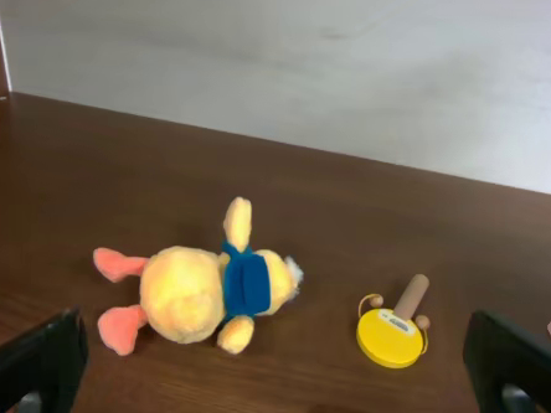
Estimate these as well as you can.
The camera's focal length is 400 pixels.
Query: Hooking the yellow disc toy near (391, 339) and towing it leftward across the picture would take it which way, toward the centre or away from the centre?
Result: toward the centre
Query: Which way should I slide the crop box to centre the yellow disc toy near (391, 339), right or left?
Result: right
